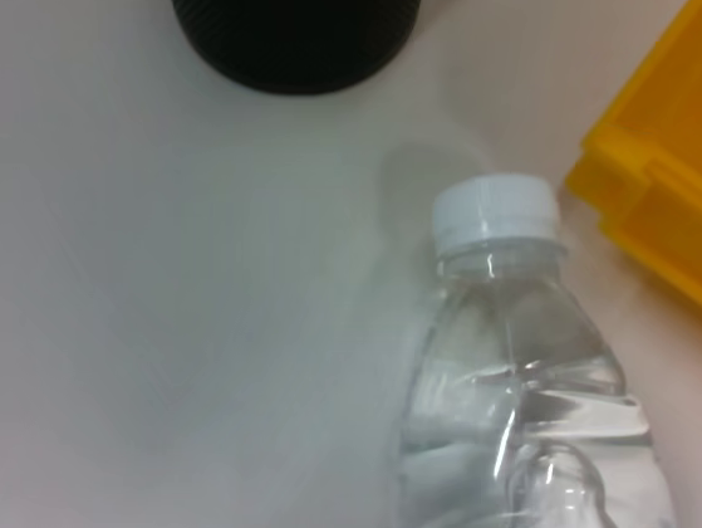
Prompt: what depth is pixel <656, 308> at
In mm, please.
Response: 218 mm

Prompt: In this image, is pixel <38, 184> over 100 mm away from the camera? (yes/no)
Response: Yes

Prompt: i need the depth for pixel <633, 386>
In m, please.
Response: 0.212 m

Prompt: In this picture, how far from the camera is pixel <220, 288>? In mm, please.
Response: 218 mm

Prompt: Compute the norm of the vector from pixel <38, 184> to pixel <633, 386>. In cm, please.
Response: 18.0 cm

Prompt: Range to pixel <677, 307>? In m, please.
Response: 0.218 m

